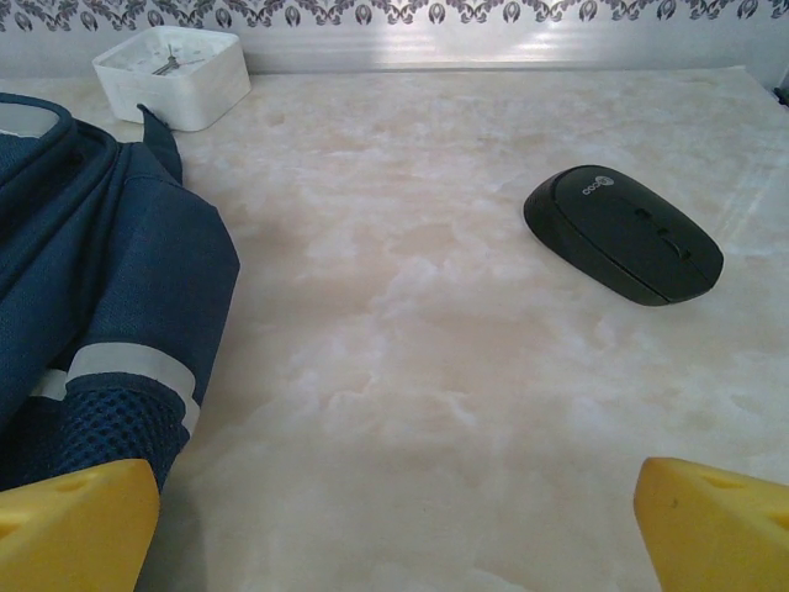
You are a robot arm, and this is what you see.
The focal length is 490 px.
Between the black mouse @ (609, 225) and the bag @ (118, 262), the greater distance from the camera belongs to the black mouse.
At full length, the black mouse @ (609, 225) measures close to 9.3 cm.
